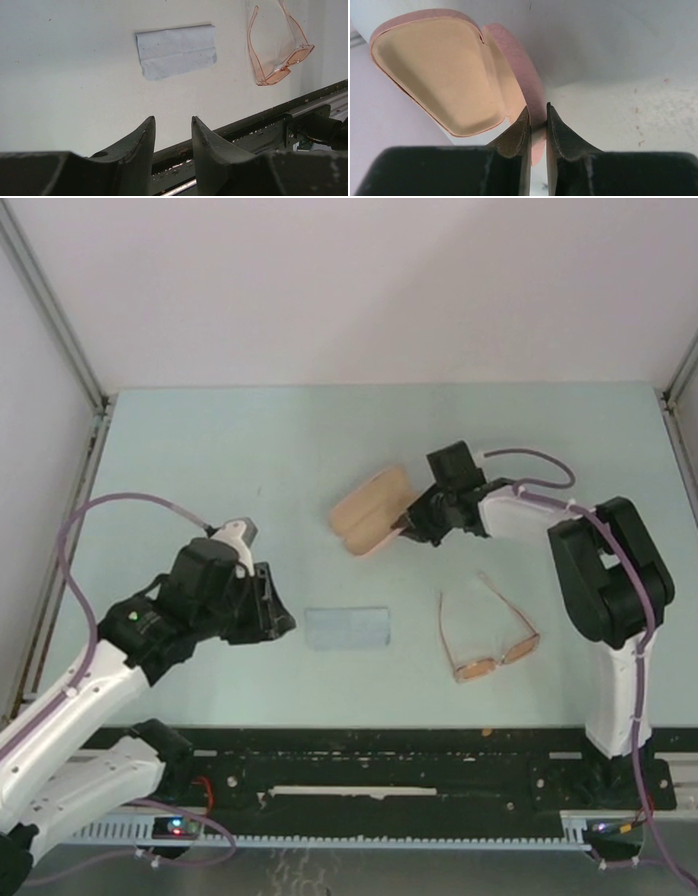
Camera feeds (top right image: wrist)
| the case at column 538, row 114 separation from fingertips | 3.0 cm |
